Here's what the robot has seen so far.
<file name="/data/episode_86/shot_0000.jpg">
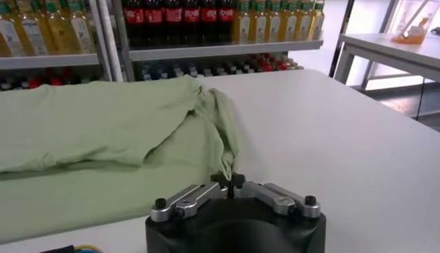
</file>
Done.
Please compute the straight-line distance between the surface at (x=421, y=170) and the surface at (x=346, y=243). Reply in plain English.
Going straight from the surface at (x=421, y=170) to the surface at (x=346, y=243) covers 14.0 cm.

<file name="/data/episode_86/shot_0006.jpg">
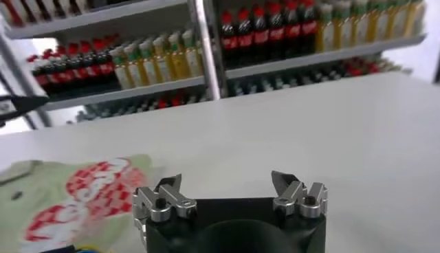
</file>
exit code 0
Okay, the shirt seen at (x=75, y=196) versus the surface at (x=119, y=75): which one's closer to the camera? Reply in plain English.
Of the shirt seen at (x=75, y=196) and the surface at (x=119, y=75), the lower depth value goes to the shirt seen at (x=75, y=196).

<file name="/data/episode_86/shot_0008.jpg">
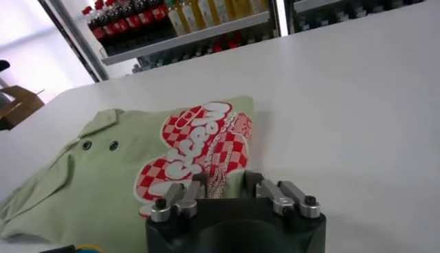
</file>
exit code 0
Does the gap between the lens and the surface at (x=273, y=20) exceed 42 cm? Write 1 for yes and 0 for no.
1

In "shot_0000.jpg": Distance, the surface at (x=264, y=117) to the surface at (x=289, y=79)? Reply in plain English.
The distance from the surface at (x=264, y=117) to the surface at (x=289, y=79) is 15.7 cm.

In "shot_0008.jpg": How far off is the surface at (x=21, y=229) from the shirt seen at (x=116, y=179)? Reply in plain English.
Going straight from the shirt seen at (x=116, y=179) to the surface at (x=21, y=229) covers 11.7 cm.

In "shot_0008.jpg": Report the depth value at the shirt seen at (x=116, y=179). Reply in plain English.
The shirt seen at (x=116, y=179) sits 25.7 cm from the camera.

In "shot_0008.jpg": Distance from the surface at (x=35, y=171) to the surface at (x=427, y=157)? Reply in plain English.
Taking depth into account, the surface at (x=427, y=157) and the surface at (x=35, y=171) are 50.7 cm apart.

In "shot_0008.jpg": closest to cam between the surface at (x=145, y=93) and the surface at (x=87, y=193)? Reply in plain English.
The nearer to the camera, of the surface at (x=145, y=93) and the surface at (x=87, y=193), is the surface at (x=87, y=193).

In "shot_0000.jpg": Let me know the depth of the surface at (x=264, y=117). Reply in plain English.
The camera is separated from the surface at (x=264, y=117) by 31.9 cm.

